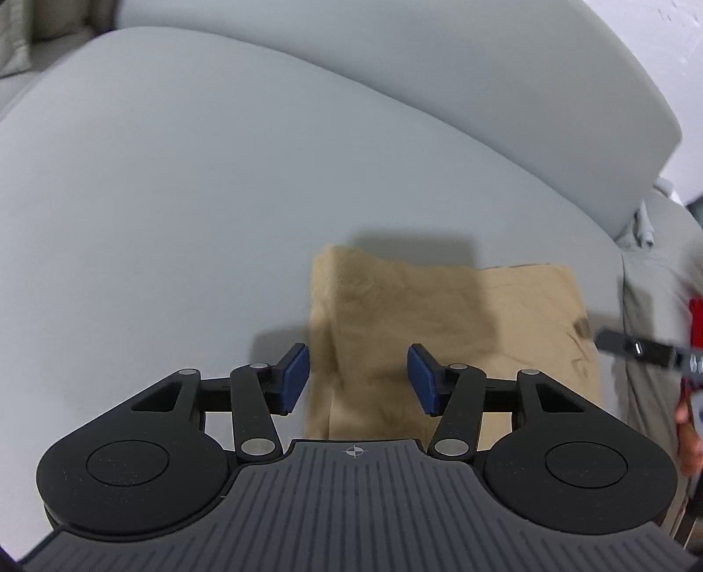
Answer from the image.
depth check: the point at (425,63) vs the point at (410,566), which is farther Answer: the point at (425,63)
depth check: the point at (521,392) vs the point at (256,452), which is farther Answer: the point at (521,392)
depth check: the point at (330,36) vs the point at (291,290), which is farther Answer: the point at (330,36)
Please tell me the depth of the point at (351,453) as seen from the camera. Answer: roughly 61 mm
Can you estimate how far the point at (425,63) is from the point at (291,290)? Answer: roughly 312 mm
